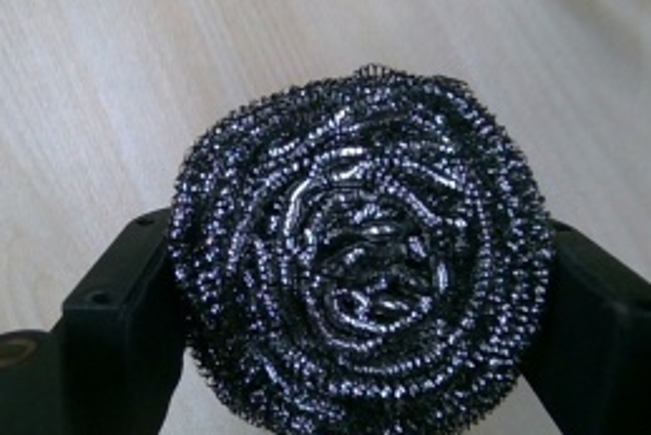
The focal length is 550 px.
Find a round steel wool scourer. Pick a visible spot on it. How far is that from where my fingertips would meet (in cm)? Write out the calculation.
Where the fingertips would meet: at (333, 235), depth ≈ 11.2 cm
Round steel wool scourer: at (360, 227), depth ≈ 6.3 cm
Ahead = object depth - fingertip depth = 6.3 - 11.2 = -4.9 cm
Right of the fingertips ≈ -0.1 cm
Down from the fingertips ≈ -0.4 cm
Distance = √(ahead² + right² + down²) = √((-4.9)² + (-0.1)² + (-0.4)²) = 4.9 cm
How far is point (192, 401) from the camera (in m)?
0.145
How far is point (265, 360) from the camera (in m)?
0.066
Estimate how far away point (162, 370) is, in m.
0.077
